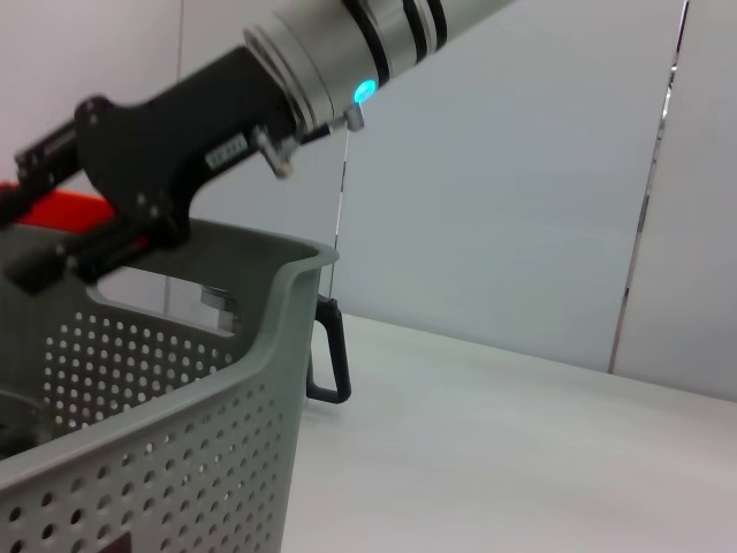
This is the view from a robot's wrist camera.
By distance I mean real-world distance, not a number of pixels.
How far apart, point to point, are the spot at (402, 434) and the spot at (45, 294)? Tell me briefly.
I'd say 31.1 centimeters.
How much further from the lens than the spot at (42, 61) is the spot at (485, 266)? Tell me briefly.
By about 44.2 centimeters.
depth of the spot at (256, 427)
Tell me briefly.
Its depth is about 30.5 centimeters.
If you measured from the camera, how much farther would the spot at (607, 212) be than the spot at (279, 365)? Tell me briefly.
The spot at (607, 212) sits 53.8 centimeters further back.
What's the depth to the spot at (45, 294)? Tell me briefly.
About 44.3 centimeters.
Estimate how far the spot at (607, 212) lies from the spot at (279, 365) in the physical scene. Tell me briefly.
64.3 centimeters or so.
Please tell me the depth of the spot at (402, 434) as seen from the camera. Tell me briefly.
60.6 centimeters or so.
